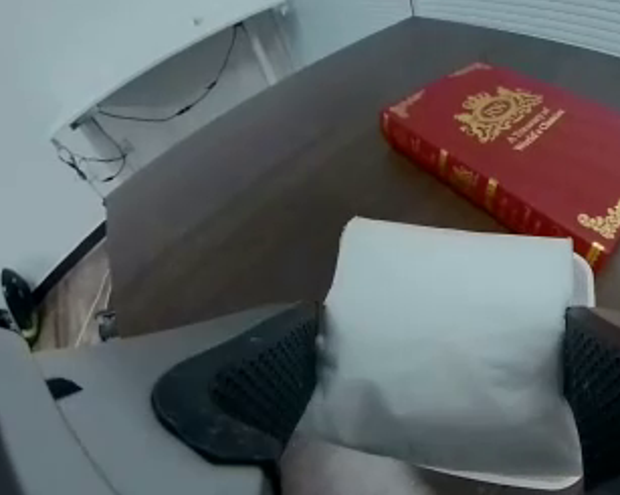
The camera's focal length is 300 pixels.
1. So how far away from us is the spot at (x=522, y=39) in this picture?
~15.1 in.
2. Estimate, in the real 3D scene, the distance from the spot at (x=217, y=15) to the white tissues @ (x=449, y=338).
~73.3 in.
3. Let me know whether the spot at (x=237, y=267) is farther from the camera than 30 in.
No.
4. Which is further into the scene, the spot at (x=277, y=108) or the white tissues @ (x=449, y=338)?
The spot at (x=277, y=108).
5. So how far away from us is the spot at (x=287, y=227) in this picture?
~13.4 in.
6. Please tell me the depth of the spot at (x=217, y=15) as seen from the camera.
~54.8 in.
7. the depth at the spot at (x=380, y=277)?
~4.0 in.
